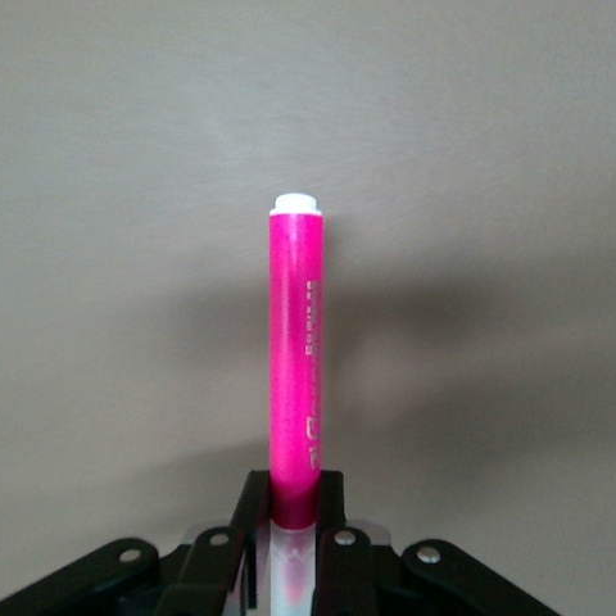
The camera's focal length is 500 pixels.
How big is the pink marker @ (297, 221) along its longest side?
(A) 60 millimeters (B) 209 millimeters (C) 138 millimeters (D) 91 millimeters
D
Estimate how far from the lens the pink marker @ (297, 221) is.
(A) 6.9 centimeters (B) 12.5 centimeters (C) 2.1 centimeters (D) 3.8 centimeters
B
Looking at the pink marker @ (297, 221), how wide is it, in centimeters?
1.3 centimeters.
